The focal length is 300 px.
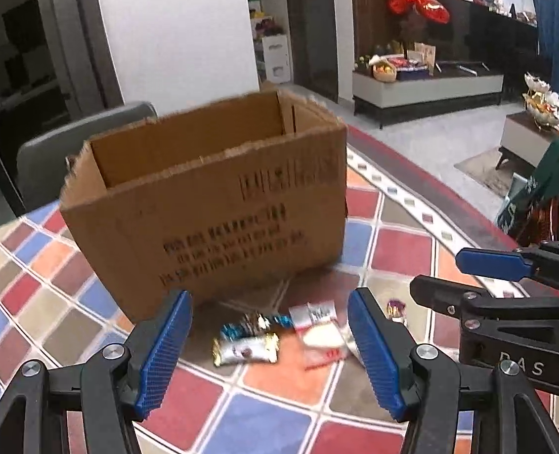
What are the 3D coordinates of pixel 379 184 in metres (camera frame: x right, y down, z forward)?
(0.145, -0.060, 0.421)

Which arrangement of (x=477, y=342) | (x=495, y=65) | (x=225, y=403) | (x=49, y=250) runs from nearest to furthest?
(x=477, y=342) → (x=225, y=403) → (x=49, y=250) → (x=495, y=65)

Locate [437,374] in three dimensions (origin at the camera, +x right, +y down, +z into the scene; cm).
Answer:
(4.2, 4.0, 6.6)

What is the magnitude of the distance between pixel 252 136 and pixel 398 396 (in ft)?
1.072

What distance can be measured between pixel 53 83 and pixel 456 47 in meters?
4.022

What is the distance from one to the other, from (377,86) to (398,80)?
17.3 cm

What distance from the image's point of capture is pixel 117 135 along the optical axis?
0.287m

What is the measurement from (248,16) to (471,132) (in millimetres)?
2047

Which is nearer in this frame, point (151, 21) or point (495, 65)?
point (151, 21)

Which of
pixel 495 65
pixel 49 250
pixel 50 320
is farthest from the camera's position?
pixel 495 65

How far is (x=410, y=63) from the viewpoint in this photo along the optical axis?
6.524ft

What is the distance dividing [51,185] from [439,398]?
71.8cm

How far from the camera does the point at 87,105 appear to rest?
44.81 inches

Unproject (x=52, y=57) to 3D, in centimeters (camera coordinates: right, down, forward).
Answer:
(-105.6, -78.3, 95.0)

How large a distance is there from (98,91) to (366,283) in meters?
1.309

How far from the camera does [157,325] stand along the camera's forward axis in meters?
0.092

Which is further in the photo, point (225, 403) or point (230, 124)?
point (230, 124)

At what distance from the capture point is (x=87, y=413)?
51mm

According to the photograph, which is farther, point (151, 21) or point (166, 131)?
point (151, 21)

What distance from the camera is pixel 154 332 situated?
87mm

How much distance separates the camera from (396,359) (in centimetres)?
7.5

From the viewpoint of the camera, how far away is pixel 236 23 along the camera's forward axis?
1039 millimetres

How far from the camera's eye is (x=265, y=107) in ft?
1.094
